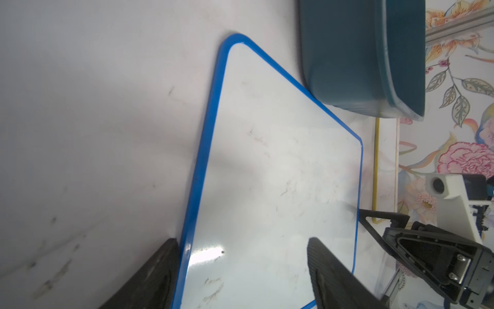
Would you say the whiteboard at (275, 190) is left or right of the gripper?
Right
How far ahead of your fingertips is the whiteboard, counting only the way the gripper faces?
2.3 inches
